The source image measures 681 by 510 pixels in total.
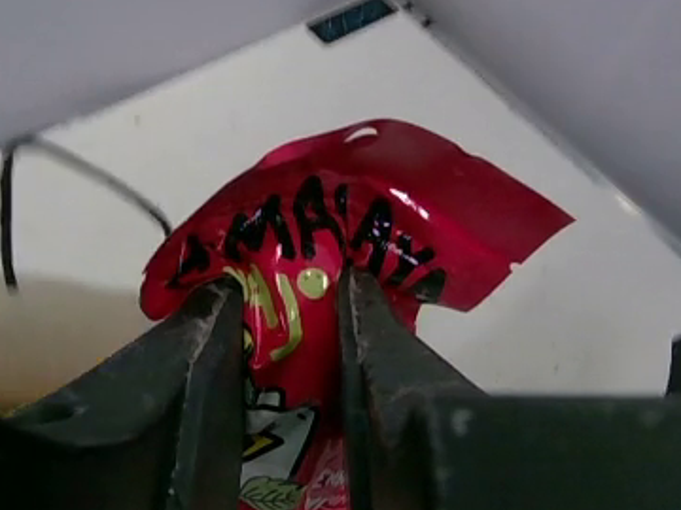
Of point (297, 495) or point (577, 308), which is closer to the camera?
point (297, 495)

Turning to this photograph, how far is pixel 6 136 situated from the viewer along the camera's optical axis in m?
0.575

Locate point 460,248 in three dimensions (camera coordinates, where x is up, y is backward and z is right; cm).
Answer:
(0.1, -14.5, 2.3)

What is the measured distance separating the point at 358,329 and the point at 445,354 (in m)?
0.479

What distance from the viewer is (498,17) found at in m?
0.756

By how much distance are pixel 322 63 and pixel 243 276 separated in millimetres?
601

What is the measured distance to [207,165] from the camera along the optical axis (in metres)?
0.609

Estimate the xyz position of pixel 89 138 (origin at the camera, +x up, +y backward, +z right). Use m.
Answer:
(0.095, -0.596, -0.205)

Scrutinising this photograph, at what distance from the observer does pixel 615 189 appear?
0.713 metres

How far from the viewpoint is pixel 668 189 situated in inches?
28.32

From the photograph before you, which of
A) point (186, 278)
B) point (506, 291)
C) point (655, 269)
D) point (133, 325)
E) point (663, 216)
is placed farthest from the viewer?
point (663, 216)

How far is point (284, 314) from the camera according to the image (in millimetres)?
132

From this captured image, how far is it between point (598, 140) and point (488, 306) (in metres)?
0.251

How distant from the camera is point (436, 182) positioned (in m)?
0.147

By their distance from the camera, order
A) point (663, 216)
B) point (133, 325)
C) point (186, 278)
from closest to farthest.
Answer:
point (186, 278) < point (133, 325) < point (663, 216)

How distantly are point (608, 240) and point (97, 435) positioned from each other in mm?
662

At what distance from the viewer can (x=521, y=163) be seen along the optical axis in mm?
698

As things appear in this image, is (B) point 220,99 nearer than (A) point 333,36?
Yes

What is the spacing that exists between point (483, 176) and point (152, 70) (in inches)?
21.20

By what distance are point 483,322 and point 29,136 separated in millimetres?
392

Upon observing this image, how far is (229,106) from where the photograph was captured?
647 mm

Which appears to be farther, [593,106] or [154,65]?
[593,106]

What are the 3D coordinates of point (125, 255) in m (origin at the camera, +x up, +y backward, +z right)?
(0.000, -0.550, -0.160)
